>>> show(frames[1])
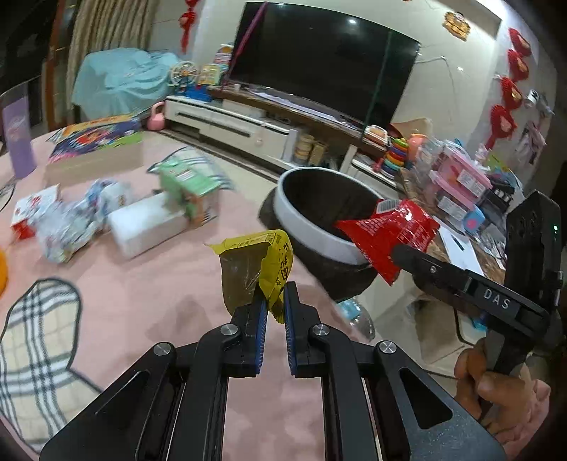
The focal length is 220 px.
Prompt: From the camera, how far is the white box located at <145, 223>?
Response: About 18.9 centimetres.

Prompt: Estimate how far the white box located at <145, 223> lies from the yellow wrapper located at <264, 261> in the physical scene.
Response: About 15.2 centimetres.

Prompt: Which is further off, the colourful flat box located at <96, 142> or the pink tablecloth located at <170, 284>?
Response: The colourful flat box.

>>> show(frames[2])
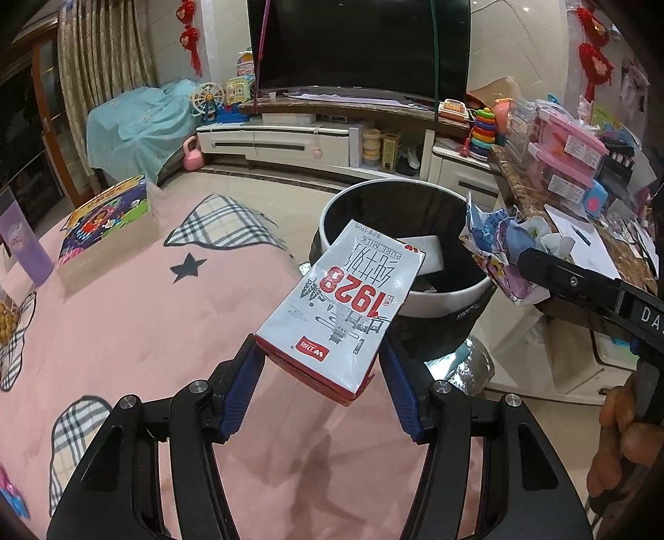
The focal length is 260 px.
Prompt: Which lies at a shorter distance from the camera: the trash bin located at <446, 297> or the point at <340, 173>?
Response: The trash bin located at <446, 297>.

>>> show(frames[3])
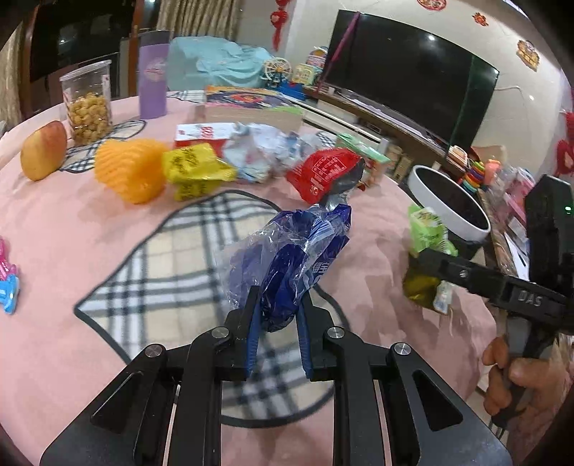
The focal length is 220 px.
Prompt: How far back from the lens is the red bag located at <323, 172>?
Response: About 19.6 centimetres.

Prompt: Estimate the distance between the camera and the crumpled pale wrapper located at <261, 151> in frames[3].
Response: About 20.7 centimetres.

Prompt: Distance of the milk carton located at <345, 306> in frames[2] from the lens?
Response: About 10.9 centimetres.

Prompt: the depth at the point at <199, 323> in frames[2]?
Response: About 21.2 centimetres.

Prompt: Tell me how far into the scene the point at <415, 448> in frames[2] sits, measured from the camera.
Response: About 13.5 centimetres.

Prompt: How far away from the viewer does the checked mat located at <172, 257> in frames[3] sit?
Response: About 15.6 centimetres.

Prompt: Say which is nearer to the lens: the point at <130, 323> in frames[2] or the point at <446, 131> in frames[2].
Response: The point at <130, 323> in frames[2].

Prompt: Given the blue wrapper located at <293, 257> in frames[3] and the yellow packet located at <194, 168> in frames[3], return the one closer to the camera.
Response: The blue wrapper.

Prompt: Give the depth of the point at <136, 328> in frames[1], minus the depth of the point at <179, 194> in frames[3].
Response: -5.0 centimetres.

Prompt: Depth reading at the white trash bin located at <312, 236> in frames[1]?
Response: About 25.2 centimetres.

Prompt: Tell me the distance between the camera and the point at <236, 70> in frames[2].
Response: About 134.1 centimetres.

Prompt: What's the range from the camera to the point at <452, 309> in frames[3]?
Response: About 16.9 centimetres.

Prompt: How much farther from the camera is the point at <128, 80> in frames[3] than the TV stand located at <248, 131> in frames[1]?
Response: 25.7 centimetres.

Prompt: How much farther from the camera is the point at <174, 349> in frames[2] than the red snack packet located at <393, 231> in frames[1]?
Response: 2.8 centimetres.

